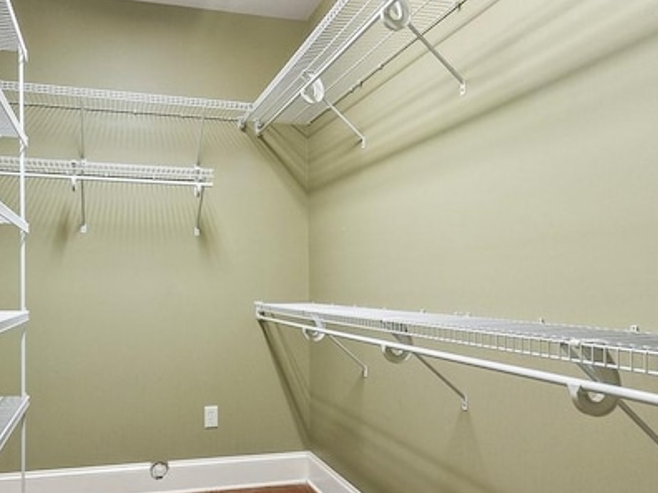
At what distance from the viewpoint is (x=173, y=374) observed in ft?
9.50

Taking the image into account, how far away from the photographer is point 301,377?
3100 millimetres

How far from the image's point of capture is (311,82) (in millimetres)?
2311

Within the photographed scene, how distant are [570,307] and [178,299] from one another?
204cm

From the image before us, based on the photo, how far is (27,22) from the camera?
2787 mm

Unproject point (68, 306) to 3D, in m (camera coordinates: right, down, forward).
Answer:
(-1.23, 0.28, 2.77)

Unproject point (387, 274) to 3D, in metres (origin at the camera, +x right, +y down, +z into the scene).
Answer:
(0.22, 0.11, 2.28)

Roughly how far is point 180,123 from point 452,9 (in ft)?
5.32

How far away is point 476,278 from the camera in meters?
1.74

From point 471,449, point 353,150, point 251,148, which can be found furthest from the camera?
point 251,148

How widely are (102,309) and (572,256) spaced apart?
2.20 metres

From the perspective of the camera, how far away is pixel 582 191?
4.47ft

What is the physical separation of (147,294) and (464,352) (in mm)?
1722

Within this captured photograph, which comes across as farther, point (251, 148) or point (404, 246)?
point (251, 148)

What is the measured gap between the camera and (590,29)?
4.42 feet

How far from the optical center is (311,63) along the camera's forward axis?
89.6 inches

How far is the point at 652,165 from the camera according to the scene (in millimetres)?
1191

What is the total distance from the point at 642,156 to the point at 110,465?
258 centimetres

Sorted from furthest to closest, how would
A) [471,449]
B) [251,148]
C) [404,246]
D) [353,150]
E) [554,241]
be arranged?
1. [251,148]
2. [353,150]
3. [404,246]
4. [471,449]
5. [554,241]

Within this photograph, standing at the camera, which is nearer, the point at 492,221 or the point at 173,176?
the point at 492,221

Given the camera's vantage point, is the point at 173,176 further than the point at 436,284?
Yes

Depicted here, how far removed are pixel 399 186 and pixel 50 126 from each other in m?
1.73

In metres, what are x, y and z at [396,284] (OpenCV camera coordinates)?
(0.25, 0.14, 2.21)
